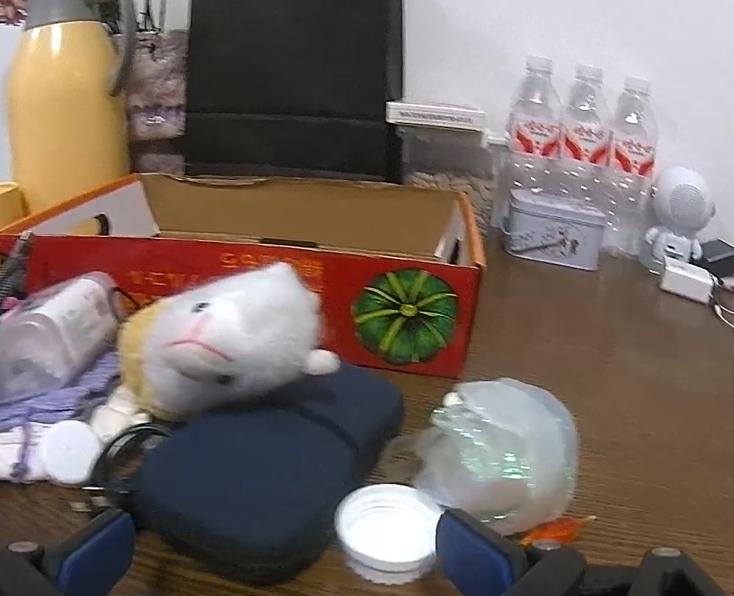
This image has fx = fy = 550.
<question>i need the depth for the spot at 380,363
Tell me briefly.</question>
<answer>Looks like 326 millimetres.</answer>
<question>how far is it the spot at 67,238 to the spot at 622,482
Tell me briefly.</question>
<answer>They're about 357 millimetres apart.</answer>
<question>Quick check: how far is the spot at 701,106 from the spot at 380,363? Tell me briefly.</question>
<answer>The distance is about 588 millimetres.</answer>
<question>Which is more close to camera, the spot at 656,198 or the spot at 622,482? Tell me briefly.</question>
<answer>the spot at 622,482</answer>
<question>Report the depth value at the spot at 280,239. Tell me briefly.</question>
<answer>Its depth is about 554 millimetres.</answer>
